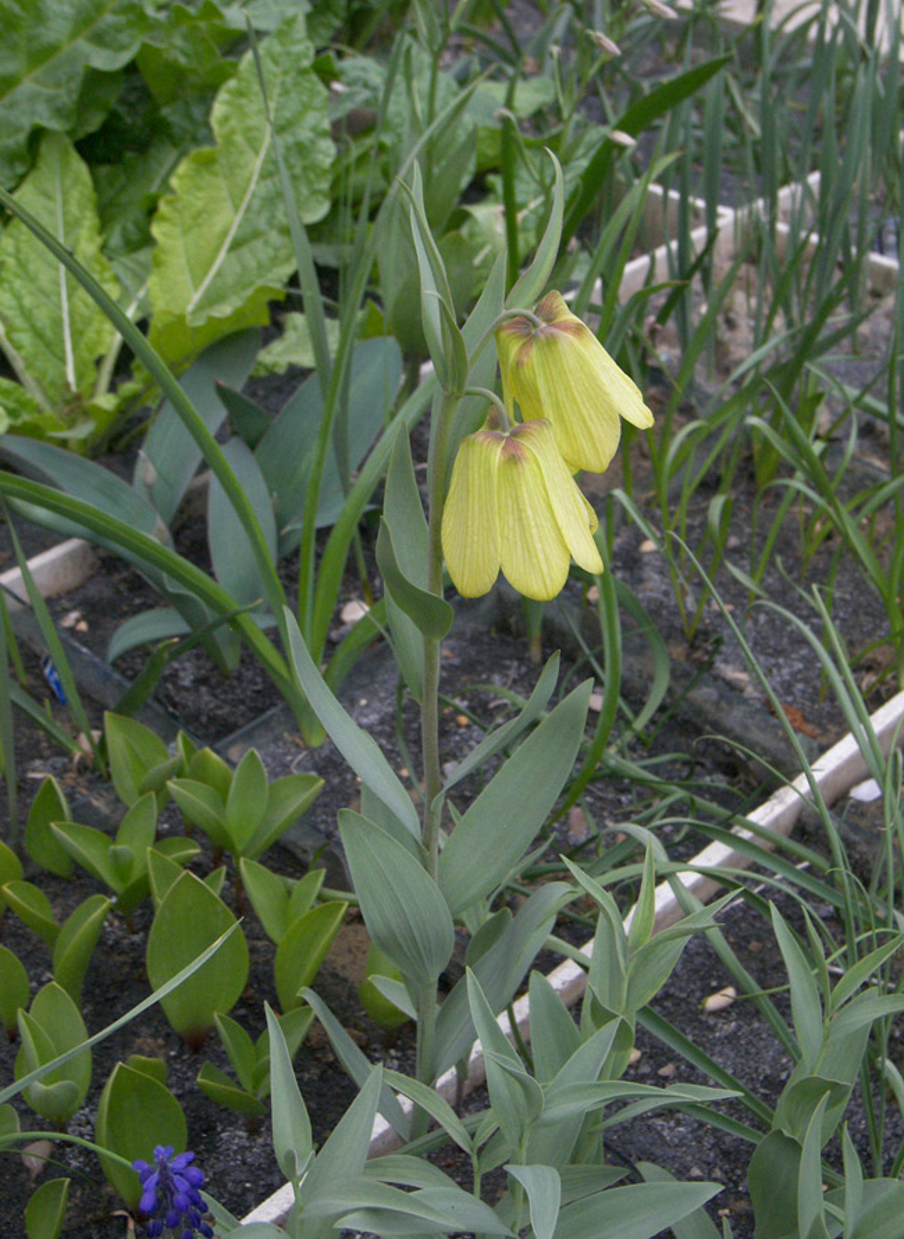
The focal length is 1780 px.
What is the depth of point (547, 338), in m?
0.470
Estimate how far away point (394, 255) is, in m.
0.805
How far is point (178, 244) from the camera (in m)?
0.898
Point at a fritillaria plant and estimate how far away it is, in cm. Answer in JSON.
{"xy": [476, 540], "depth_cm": 47.1}
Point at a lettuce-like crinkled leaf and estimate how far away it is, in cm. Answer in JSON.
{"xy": [239, 200], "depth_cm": 90.6}
